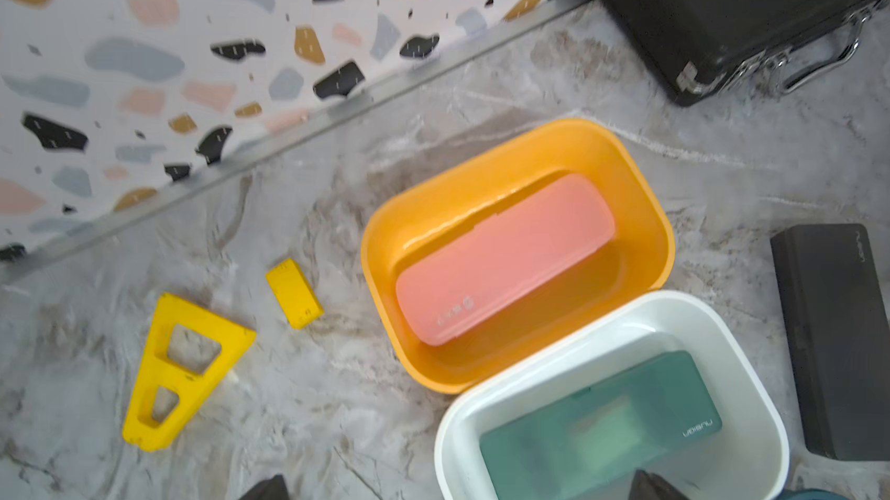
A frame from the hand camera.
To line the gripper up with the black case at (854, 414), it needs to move 33.6 cm right.
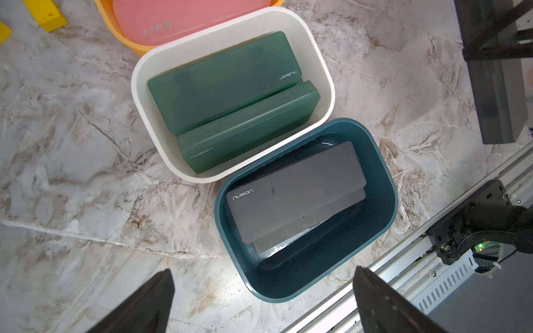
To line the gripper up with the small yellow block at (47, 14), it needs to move 28.9 cm left.
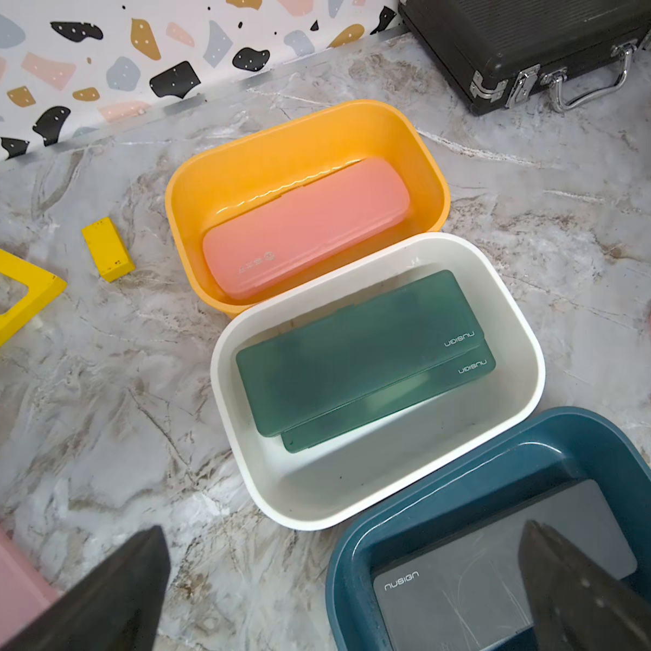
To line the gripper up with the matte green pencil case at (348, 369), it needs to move 0.3 cm right.
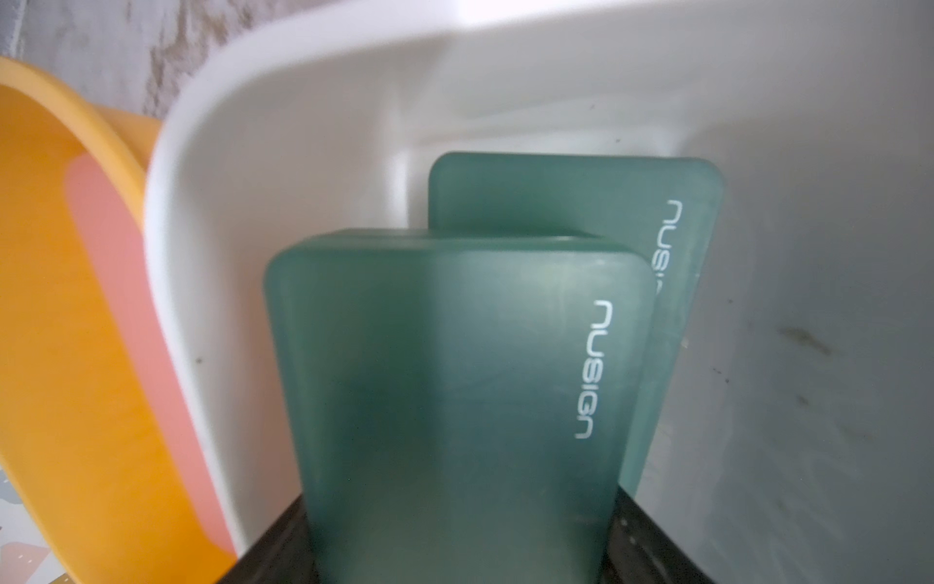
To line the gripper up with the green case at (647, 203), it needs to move 4.6 cm right.
